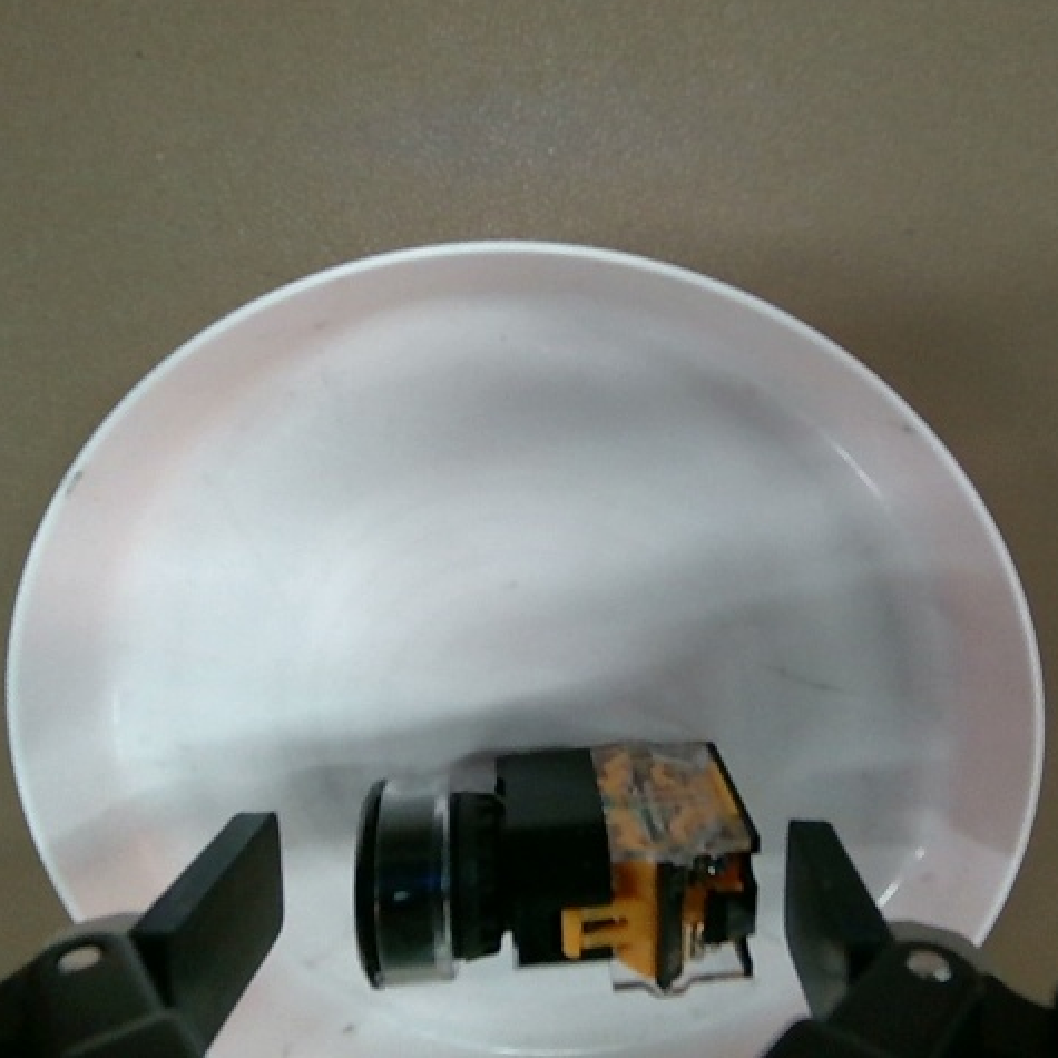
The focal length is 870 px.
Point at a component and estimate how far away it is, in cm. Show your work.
Position in the image: (604, 851)
Endpoints: (358, 860), (752, 869)
Span in the image = sqrt((752 - 358)**2 + (869 - 860)**2) = 394 px
Physical span ~ 6.6 cm
Depth = focal length * physical span / span in the image = 870 * 6.6 / 394 = 14.6 cm
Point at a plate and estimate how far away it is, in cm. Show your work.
Position in the image: (455, 502)
Endpoints: (10, 650), (1034, 650)
Span in the image = 1034 - 10 = 1024 px
Physical span ~ 17.6 cm
Depth = focal length * physical span / span in the image = 870 * 17.6 / 1024 = 15.0 cm
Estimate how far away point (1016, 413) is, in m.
0.155
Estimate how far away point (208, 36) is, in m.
0.142
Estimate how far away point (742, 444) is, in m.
0.155
